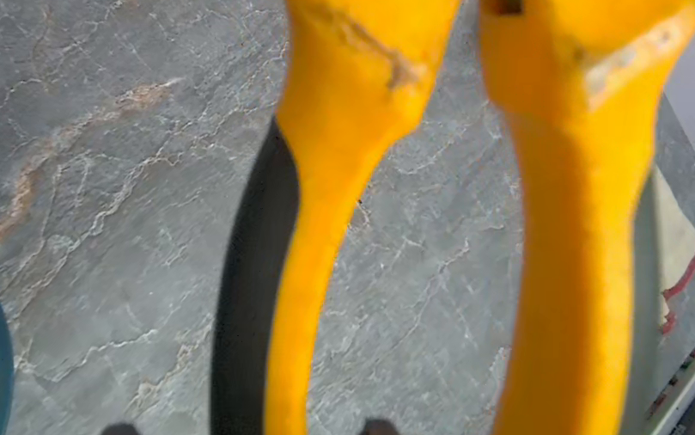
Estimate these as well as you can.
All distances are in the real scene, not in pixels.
Kindly provide the distance between point column 97, row 129 and point column 411, row 193. Use a full sentence.
From point column 97, row 129 to point column 411, row 193 it is 19.9 centimeters.
Kindly provide the distance between point column 239, row 309 and point column 45, row 342. Use a full sentence.
From point column 239, row 309 to point column 45, row 342 it is 19.7 centimeters.
Kindly provide the distance between point column 448, row 252 and point column 489, row 191. Use a full sentence.
From point column 448, row 252 to point column 489, row 191 it is 6.3 centimeters.
Camera-to-point column 239, row 309 range? Use a full sentence.
Point column 239, row 309 sits 7.3 centimeters from the camera.
Depth reading at point column 448, row 252? Use a full sentence.
From the viewpoint of this photo, point column 448, row 252 is 38.7 centimeters away.
Check the photo: how much farther is point column 489, row 191 than point column 45, row 342? Use a full sentence.
Relative to the camera, point column 489, row 191 is deeper than point column 45, row 342 by 19.4 centimeters.
How much distance separates the camera from point column 97, row 129? Use a full sentence.
The image puts point column 97, row 129 at a depth of 26.0 centimeters.
